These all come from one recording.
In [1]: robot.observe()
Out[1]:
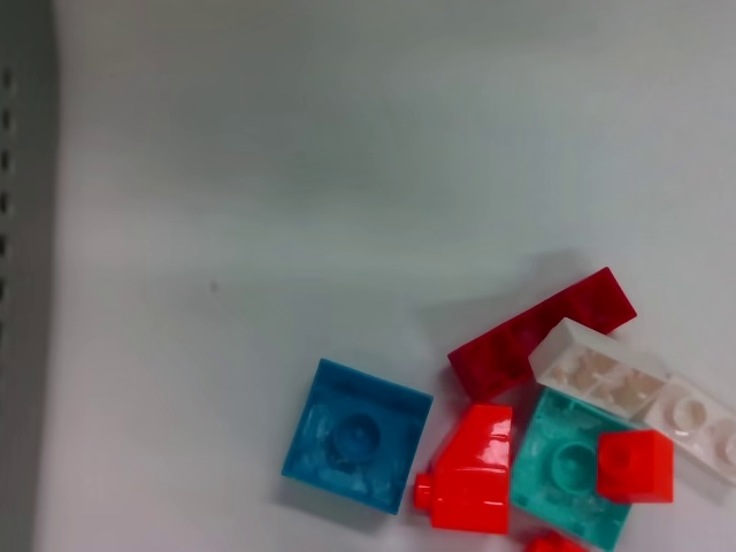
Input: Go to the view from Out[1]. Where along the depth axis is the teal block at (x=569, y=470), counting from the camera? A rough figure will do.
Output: 0.18 m.
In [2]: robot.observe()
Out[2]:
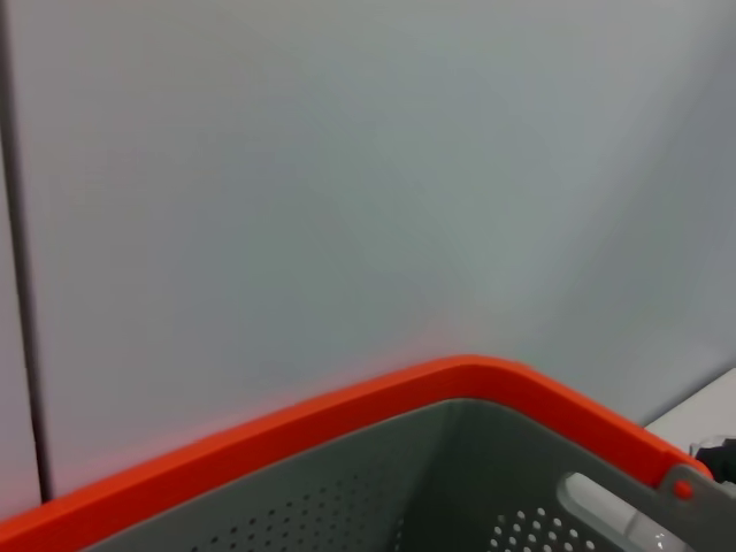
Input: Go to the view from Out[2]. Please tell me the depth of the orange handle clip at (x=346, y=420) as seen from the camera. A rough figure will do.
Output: 0.35 m.
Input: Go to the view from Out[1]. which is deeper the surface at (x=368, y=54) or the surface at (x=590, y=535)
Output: The surface at (x=368, y=54).
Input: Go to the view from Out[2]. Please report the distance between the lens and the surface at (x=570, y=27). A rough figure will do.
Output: 0.34 m.
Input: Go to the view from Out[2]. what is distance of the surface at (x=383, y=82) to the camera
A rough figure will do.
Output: 0.28 m.
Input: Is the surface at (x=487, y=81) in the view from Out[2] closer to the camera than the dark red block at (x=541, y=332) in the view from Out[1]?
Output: Nope.
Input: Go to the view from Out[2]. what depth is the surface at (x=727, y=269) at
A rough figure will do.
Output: 0.65 m.
